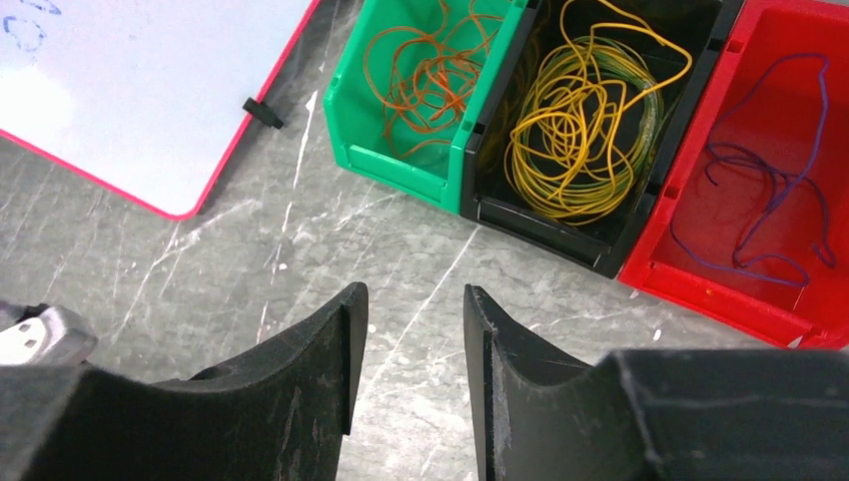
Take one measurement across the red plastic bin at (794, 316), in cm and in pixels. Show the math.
Physical size ≈ 17.7 cm
Edges: (734, 27), (734, 327)
Apparent size = 327 - 27 = 300 px
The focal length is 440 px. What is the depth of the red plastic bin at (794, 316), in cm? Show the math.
Depth = focal length · physical size / apparent size = 440 · 17.7 / 300 = 26.0 cm
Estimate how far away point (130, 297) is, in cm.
48.6
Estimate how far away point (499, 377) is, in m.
0.07
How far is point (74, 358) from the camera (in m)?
0.30
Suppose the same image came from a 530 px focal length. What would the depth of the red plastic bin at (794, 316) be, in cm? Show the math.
Depth = focal length · physical size / apparent size = 530 · 17.7 / 300 = 31.3 cm
